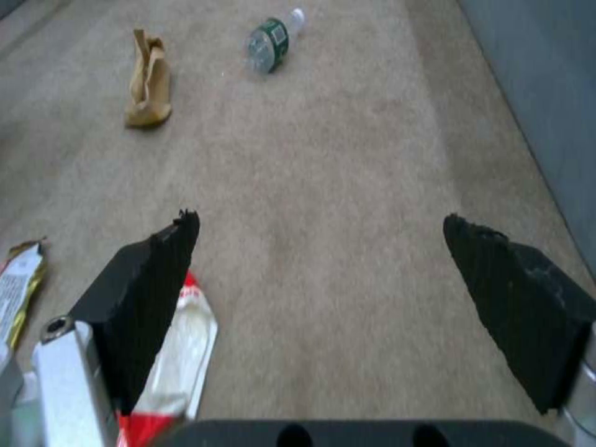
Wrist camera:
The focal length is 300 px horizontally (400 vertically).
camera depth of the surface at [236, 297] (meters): 0.341
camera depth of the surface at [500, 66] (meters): 0.513
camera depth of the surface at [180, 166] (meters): 0.469
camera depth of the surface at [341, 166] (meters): 0.443
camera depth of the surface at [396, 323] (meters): 0.312
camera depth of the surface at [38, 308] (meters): 0.351
